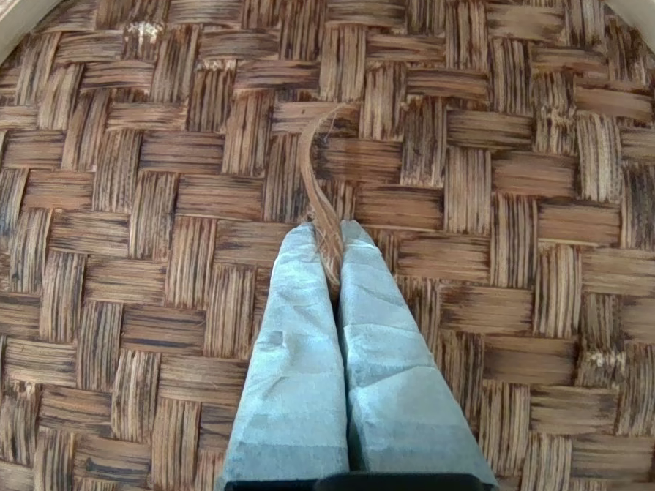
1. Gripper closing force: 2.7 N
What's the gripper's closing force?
2.7 N
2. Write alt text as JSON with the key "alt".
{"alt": "Two wrapped gripper fingers with a wispy tan strand at their tips, over a brown woven surface"}
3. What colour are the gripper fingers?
The gripper fingers are pale blue.
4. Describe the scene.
Two gripper fingers wrapped in pale blue material reach in from the bottom of the view. A thin, curved tan strand of fibres sits at their tips. Behind them is a brown woven surface with part of a pale rim at the upper corners.
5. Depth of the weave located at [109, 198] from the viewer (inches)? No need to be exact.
6 inches
